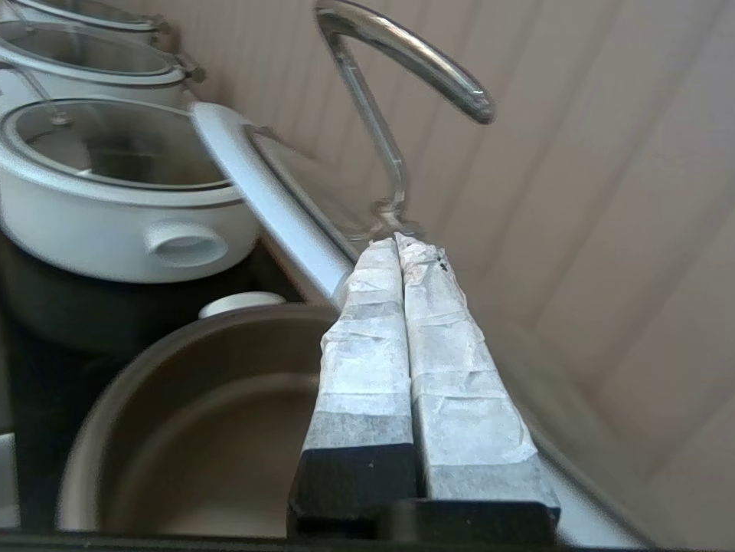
how far is it the surface at x=433, y=126 to the surface at x=320, y=97
About 0.255 m.

Please estimate how far the surface at x=327, y=70 lies from the surface at x=138, y=474.
About 0.593 m.

What's the camera's distance to the surface at x=631, y=262?
About 0.401 m.

is the surface at x=93, y=219 more distant from the lens than the surface at x=327, y=70
Write 1 for yes and 0 for no.
0

Guess how far the surface at x=433, y=126 is from the lens.
About 0.561 m.

Measure the surface at x=93, y=219 to the surface at x=498, y=192, straight line.
About 0.421 m.

So how far away from us is the surface at x=138, y=474 in this picture?
About 0.332 m.

The surface at x=320, y=97 farther than the surface at x=498, y=192 by?
About 0.246 m.

